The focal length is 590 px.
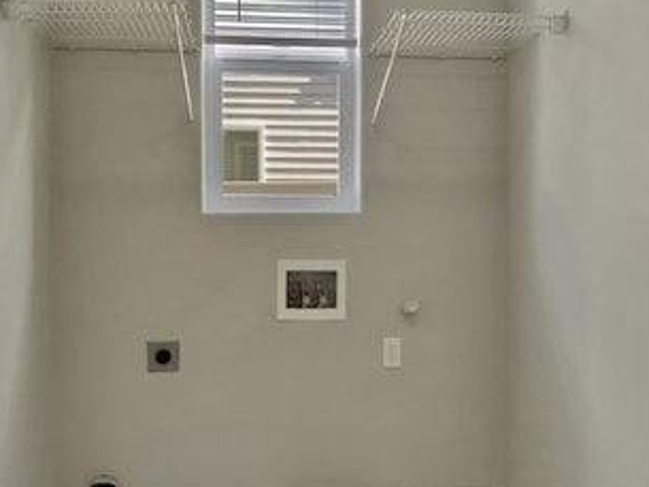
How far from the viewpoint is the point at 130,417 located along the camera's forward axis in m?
2.21

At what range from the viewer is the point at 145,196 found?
87.4 inches

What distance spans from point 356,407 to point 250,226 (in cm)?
83

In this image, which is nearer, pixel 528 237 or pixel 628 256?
pixel 628 256

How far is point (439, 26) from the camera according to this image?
2.23 m

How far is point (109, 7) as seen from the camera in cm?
185

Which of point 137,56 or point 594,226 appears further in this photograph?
point 137,56

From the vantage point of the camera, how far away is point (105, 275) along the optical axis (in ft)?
7.21

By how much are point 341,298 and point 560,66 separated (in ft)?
3.66

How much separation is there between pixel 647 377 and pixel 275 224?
132 cm

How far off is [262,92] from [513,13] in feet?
3.26

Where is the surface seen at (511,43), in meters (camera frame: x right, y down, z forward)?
(0.70, -0.76, 2.33)

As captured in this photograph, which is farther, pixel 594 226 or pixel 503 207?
pixel 503 207

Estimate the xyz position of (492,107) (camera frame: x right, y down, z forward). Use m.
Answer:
(0.66, -0.54, 2.41)

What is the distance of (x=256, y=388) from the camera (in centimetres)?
229

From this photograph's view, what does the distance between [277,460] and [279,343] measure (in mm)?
463

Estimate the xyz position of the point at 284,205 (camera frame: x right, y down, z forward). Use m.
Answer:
(-0.17, -0.15, 2.31)

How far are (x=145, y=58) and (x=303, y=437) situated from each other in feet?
5.21

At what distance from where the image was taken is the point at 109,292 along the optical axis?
2201mm

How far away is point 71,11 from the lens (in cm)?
190

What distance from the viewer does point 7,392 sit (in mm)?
1709
